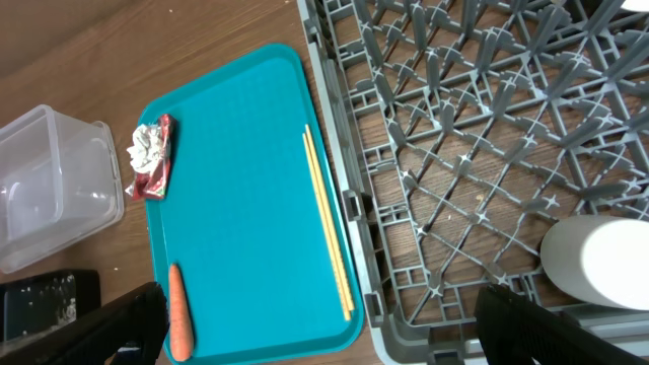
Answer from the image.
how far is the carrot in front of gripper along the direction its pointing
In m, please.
0.268 metres.

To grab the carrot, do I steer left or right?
Left.

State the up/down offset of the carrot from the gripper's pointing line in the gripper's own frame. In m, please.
0.285 metres down.

